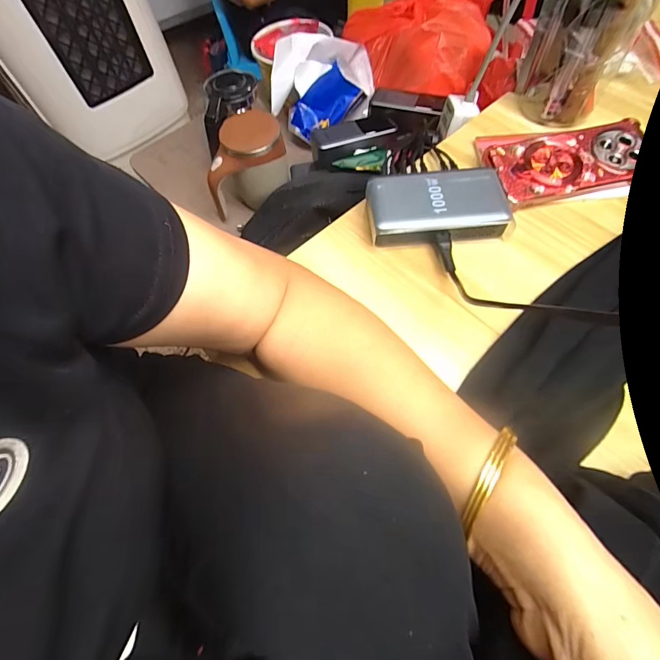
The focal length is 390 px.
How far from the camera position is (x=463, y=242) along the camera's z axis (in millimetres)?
381

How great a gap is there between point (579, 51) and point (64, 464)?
539 mm

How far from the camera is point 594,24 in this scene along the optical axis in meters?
0.358

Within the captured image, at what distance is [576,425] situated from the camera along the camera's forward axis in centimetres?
28.5

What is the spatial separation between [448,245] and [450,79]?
0.408m

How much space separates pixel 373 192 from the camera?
0.379m

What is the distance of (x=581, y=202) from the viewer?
1.301 ft

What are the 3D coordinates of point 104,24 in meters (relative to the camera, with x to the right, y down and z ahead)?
(-0.483, -0.656, 0.770)

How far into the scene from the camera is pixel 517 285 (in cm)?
36.2

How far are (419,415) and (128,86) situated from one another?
109.5 centimetres

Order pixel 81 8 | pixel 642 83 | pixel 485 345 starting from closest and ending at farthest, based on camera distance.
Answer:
pixel 485 345
pixel 642 83
pixel 81 8

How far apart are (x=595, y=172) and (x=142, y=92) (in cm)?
104.0

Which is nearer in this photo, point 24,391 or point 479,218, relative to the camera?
point 24,391

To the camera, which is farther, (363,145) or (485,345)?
(363,145)

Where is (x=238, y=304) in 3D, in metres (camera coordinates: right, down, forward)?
(-0.054, -0.016, 0.226)

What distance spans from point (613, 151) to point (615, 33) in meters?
0.108

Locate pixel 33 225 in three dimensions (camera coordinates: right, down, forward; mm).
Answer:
(-101, -36, 126)

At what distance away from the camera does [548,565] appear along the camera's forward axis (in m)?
0.157

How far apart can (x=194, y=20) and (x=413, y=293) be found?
6.027ft

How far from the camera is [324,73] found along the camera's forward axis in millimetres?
626

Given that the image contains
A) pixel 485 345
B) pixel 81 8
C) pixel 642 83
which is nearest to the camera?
pixel 485 345

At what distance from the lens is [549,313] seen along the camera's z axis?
334 mm

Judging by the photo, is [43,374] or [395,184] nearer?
[43,374]
